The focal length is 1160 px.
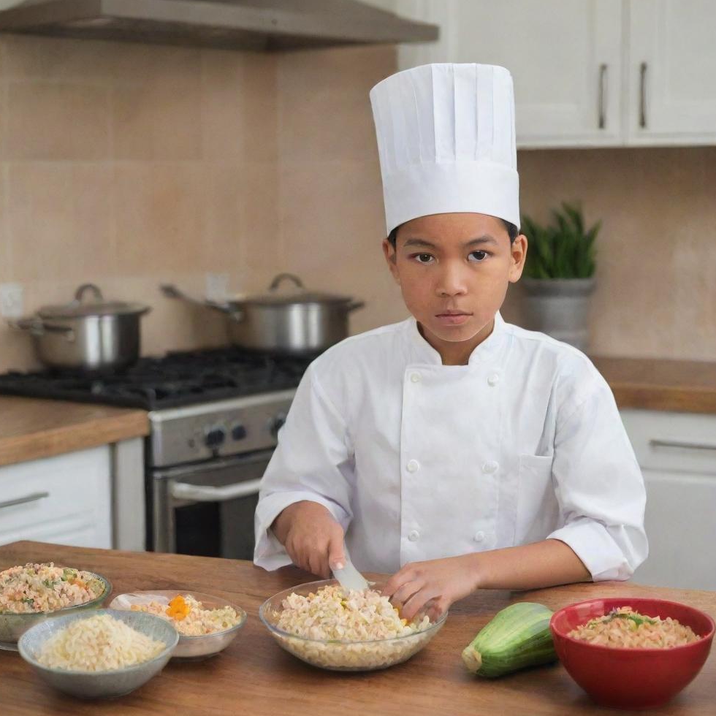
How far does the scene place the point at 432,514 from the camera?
1.60 metres

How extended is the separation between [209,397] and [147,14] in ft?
2.81

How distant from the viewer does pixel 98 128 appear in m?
3.15

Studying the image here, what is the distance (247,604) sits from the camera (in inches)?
53.1

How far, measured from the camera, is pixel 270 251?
3717mm

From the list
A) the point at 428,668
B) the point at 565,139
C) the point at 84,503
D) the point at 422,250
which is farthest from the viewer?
the point at 565,139

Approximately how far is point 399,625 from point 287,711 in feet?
0.51

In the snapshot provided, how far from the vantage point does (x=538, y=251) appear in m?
3.16

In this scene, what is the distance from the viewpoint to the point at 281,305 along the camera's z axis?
3165 millimetres

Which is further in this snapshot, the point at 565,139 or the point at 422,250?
the point at 565,139

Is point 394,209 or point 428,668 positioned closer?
point 428,668

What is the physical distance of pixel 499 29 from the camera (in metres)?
2.95

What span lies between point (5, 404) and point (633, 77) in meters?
1.66

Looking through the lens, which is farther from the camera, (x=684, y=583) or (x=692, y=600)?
(x=684, y=583)

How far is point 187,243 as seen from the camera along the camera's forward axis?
135 inches

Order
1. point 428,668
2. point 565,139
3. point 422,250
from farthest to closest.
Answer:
point 565,139
point 422,250
point 428,668

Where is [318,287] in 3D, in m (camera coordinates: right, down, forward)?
(-0.13, -0.22, 3.66)

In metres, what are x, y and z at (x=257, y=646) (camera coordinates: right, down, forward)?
(-0.10, 0.30, 1.22)

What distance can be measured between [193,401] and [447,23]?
1216 millimetres

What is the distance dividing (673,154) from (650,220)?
18cm

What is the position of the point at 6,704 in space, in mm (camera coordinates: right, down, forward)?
(-326, 321, 1080)

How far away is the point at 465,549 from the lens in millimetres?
1596

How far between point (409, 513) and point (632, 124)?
1.55 m
